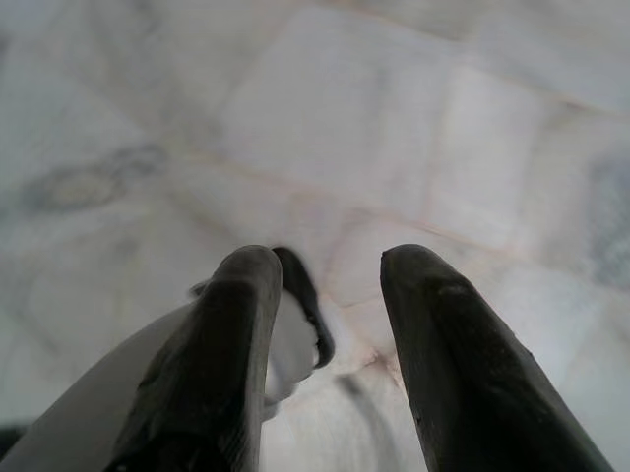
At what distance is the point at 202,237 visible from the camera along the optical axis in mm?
630

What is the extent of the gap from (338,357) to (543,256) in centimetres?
35.2

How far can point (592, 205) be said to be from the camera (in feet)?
1.958

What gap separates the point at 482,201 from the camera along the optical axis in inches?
23.84

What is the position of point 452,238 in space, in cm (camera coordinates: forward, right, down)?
(60.9, 21.2, 0.8)

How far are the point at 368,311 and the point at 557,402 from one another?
0.562 metres

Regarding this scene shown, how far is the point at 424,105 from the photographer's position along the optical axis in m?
0.607

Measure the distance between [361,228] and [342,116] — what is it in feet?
0.580

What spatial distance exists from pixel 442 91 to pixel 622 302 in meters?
0.420

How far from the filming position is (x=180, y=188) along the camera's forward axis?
0.632 m

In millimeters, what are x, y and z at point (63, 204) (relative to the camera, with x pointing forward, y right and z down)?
(652, -415, -49)

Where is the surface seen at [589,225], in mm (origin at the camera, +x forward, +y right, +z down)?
(598, 417, -12)

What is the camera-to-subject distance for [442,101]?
0.605m

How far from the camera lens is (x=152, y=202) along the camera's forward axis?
2.088 ft

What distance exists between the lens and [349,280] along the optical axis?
0.615 m

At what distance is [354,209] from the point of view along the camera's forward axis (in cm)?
61.5

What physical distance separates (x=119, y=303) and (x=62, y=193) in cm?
20.6

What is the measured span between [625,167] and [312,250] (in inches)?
19.22
